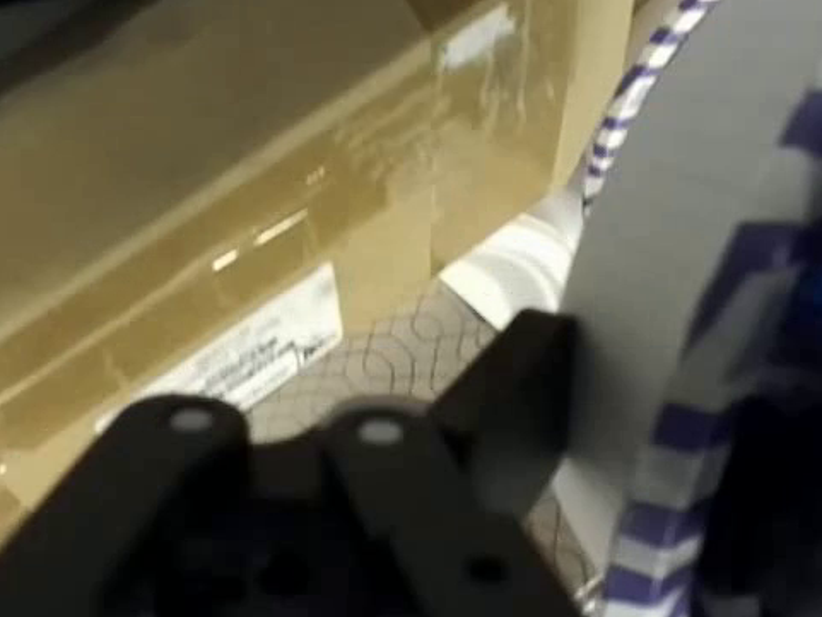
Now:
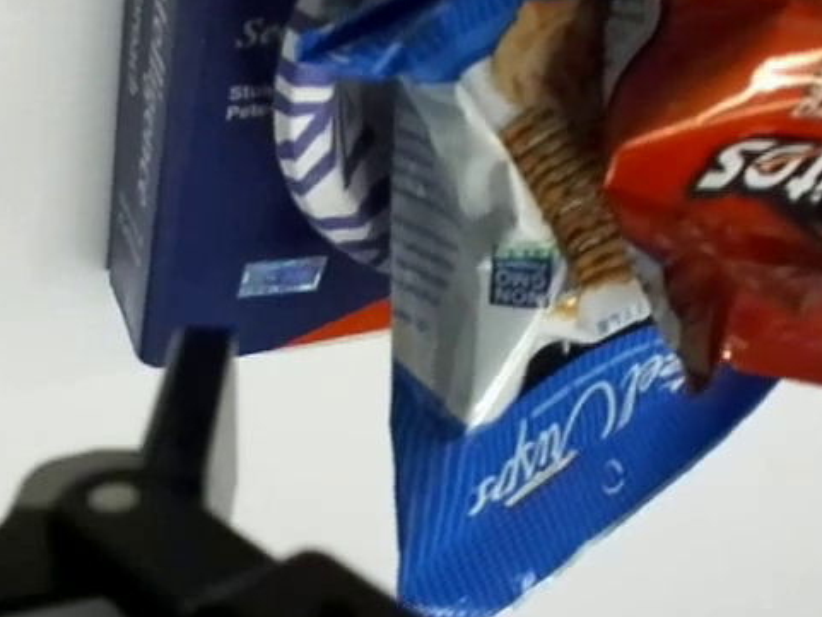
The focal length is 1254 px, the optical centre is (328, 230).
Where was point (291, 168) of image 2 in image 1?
out of view
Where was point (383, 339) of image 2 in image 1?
out of view
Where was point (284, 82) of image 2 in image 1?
out of view
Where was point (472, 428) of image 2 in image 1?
out of view
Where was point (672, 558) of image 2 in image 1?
out of view
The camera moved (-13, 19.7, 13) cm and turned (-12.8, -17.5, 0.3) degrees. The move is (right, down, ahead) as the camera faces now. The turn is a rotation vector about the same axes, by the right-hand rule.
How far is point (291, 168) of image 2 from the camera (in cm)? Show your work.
In image 1: out of view, so can't triangulate
Depth by eye ≈ 27.6 cm
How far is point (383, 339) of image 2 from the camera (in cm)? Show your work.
In image 1: out of view, so can't triangulate
Depth by eye ≈ 46.4 cm
